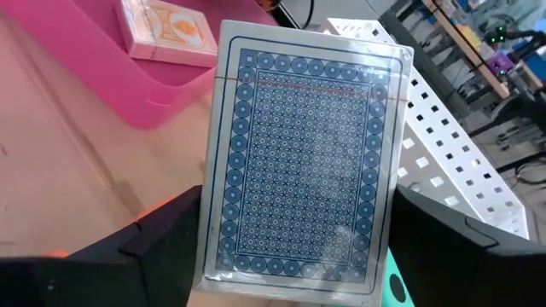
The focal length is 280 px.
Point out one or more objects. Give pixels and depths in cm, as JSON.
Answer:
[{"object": "blue-backed card deck", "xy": [304, 162], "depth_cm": 9.0}]

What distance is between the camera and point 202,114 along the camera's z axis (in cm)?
27.8

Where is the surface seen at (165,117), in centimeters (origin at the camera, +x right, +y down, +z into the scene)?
(-8.5, -2.8, 22.3)

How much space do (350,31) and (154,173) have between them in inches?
9.96

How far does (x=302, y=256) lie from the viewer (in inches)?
3.56

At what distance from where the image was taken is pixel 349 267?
0.298 feet

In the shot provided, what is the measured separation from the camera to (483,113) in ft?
8.808

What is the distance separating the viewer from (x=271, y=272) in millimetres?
90

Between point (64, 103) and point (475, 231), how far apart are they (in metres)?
0.253

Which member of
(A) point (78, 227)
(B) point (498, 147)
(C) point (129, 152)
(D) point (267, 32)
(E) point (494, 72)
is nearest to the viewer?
(D) point (267, 32)

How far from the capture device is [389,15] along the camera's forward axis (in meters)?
2.610

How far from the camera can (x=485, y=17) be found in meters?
2.827

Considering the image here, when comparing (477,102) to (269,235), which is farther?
(477,102)

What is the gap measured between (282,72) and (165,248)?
61 mm

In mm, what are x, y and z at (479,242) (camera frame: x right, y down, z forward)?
(46, 20, 61)

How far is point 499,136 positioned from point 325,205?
3914 mm

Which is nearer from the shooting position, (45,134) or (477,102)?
(45,134)

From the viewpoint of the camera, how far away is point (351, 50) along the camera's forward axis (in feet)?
0.294
